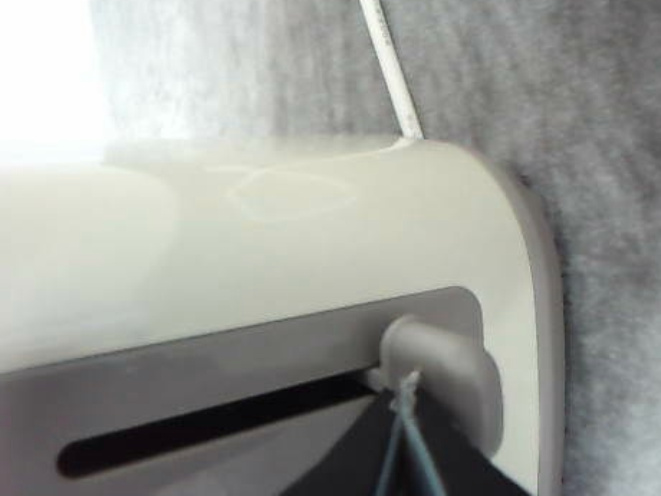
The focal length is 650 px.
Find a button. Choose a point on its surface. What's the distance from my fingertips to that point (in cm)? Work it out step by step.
Where the fingertips would meet: pixel (413, 400), depth ≈ 13.4 cm
Button: pixel (441, 357), depth ≈ 13.4 cm
Forward = object depth − fingertip depth = 13.4 − 13.4 = 0.0 cm
Right of the fingertips ≈ 0.6 cm
Down from the fingertips ≈ -0.9 cm
Distance = √(forward² + right² + down²) = √(0.0² + 0.6² + (-0.9)²) = 1.1 cm
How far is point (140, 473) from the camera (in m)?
0.123
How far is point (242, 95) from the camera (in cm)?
33.5
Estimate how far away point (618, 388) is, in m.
0.172
